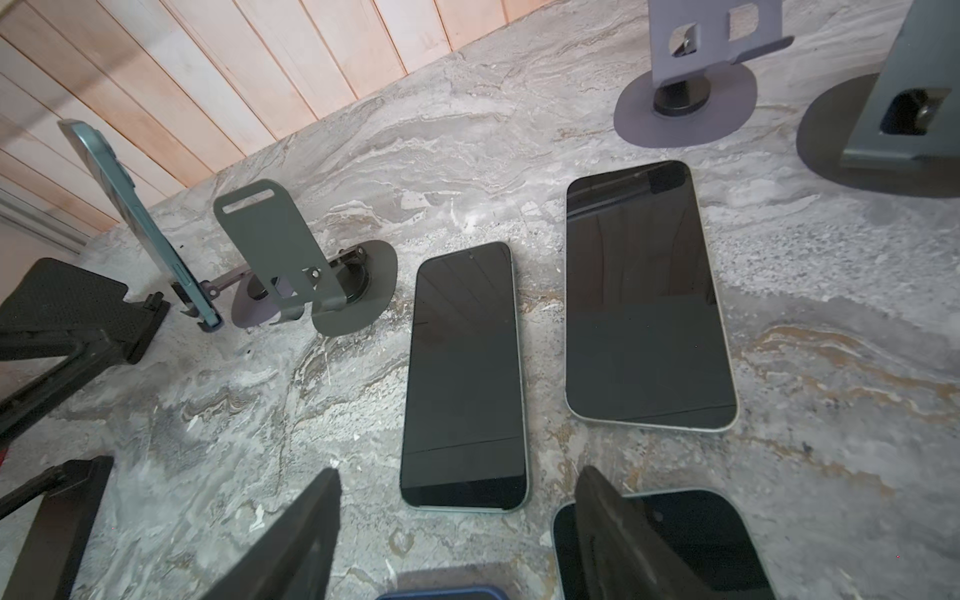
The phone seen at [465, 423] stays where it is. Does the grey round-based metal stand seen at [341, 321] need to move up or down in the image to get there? Down.
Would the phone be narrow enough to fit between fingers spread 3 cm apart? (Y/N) N.
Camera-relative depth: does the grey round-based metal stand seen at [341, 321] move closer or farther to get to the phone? Closer.
